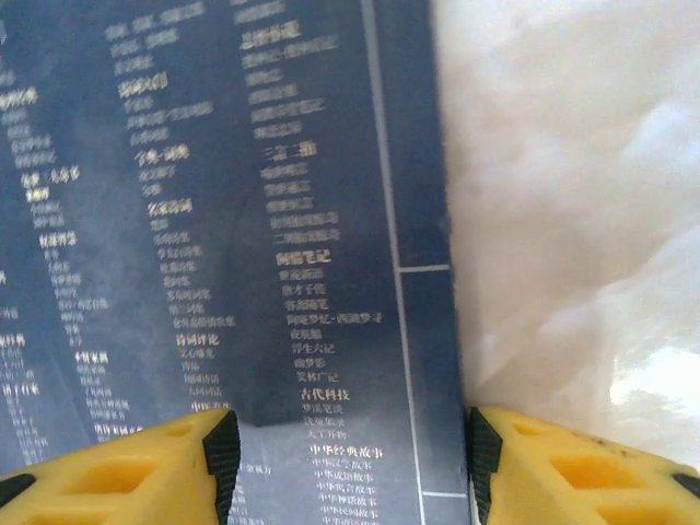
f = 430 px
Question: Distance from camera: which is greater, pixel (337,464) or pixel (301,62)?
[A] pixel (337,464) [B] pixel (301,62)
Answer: [A] pixel (337,464)

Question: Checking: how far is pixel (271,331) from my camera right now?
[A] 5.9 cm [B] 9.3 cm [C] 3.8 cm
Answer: [B] 9.3 cm

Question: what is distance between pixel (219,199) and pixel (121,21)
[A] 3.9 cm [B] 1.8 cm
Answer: [A] 3.9 cm

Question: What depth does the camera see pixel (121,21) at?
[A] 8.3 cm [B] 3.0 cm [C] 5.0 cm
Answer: [A] 8.3 cm

